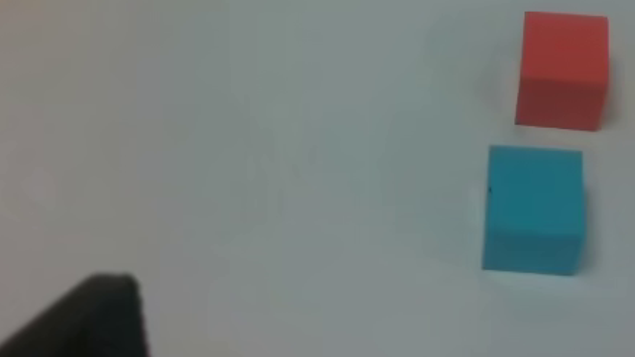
Input: To pick up the red block at column 561, row 71, how wide is it across? Answer in centimeters. Round it. Answer in JSON.
Output: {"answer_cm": 4}
Input: how long is the red block at column 561, row 71
Answer in centimeters. Round it. Answer in JSON.
Output: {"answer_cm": 5}
Input: How far does the blue block at column 532, row 209 sit from the red block at column 561, row 71? Answer in centimeters. Round it. Answer in JSON.
Output: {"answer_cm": 7}
Input: In this picture, how far from the camera is the blue block at column 532, row 209? Answer in centimeters. Round it. Answer in JSON.
Output: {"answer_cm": 35}
